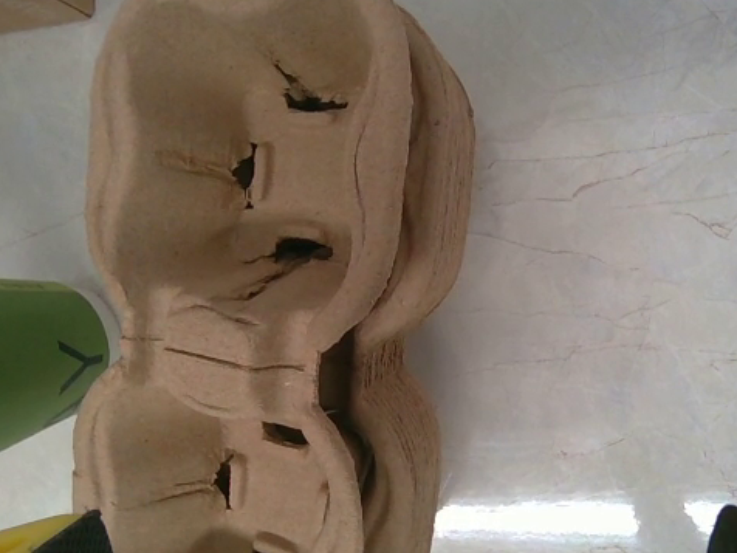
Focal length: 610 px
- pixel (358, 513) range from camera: 14.2 centimeters.
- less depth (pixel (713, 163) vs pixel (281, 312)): Pixel (281, 312).
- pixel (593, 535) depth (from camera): 23.9 centimeters.
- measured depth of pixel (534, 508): 24.5 centimeters.
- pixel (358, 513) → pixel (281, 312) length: 5.6 centimeters.
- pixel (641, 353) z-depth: 23.1 centimeters.
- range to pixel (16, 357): 23.0 centimeters.
